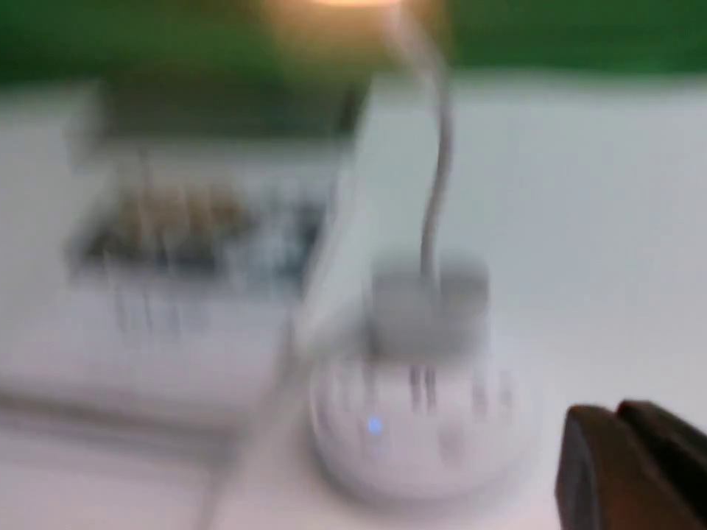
what is distance of point (224, 148) to the camera
Round it.
Roughly 0.52 m.
Which of point (647, 65) and point (659, 510) is at the front, depth-wise?
Point (659, 510) sits closer.
please estimate depth for point (267, 246)
Round it.
0.44 m or so.
Looking at this photo, what's the depth of point (573, 247)? Round it.
Estimated at 0.44 m.
i need the depth for point (455, 496)
Round it.
The depth is 0.34 m.
